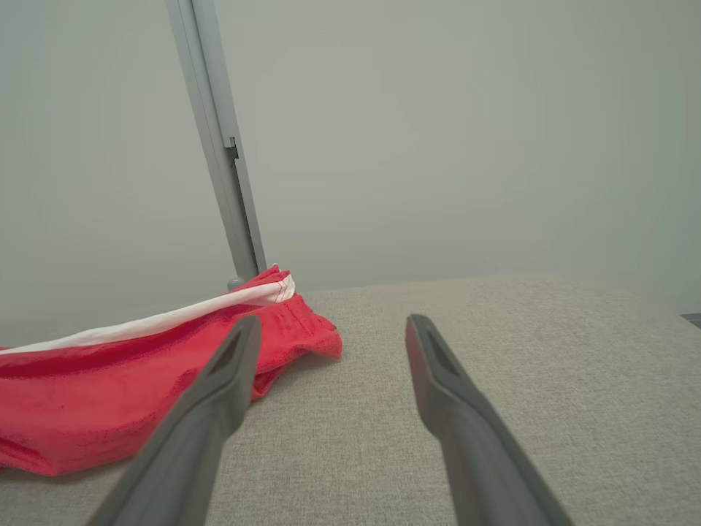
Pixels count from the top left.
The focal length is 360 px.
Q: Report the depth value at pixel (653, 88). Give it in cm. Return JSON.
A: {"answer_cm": 59.8}
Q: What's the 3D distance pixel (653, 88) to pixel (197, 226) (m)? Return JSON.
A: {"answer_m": 0.793}
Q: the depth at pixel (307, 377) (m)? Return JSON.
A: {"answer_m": 0.262}
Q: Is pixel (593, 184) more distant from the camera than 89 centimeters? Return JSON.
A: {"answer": false}
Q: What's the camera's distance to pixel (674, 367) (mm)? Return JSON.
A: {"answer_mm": 263}
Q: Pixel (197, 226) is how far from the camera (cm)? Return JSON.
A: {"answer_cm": 67.4}
